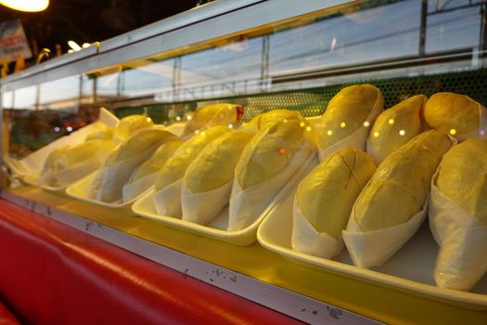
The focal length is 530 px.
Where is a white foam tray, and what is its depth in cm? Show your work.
Position in the image: (221, 219)
Edges: (134, 212), (315, 163)
Apparent span = √((315 − 134)² + (212 − 163)²) = 188 px
Actual span ≈ 22.9 cm
Distance = focal length × actual span / apparent span = 530 × 22.9 / 188 = 64.6 cm
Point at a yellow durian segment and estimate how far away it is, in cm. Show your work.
Position in the image: (401, 183)
Edges: (362, 229), (442, 134)
Apparent span = √((442 − 362)² + (229 − 134)²) = 124 px
Actual span ≈ 12.0 cm
Distance = focal length × actual span / apparent span = 530 × 12.0 / 124 = 51.3 cm
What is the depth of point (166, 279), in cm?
63.0
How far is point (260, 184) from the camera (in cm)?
62.0
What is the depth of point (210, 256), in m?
0.62
